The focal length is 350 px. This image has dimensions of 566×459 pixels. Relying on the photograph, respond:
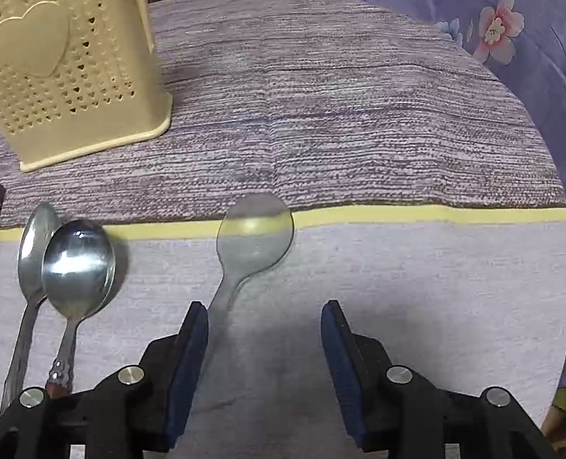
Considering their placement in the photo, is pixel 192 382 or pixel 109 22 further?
pixel 109 22

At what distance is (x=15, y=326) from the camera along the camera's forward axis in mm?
136

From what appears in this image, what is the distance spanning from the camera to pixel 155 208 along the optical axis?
182mm

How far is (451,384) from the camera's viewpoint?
115 mm

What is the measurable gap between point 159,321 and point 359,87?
8.56 inches

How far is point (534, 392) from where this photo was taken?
108 millimetres

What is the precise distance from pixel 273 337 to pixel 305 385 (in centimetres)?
2.4

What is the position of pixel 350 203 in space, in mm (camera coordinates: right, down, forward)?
(35, -13, 173)

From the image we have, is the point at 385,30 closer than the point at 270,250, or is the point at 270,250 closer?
the point at 270,250

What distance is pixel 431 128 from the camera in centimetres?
20.7

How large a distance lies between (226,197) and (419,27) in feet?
1.107

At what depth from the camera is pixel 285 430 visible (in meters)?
0.109

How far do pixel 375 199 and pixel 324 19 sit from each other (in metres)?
0.300

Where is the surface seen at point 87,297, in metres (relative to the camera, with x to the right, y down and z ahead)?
(-0.090, 0.032, 0.138)

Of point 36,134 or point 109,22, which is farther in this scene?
point 36,134

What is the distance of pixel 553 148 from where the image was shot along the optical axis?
0.423m

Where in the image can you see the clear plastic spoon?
(250, 248)

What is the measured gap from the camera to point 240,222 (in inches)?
6.78
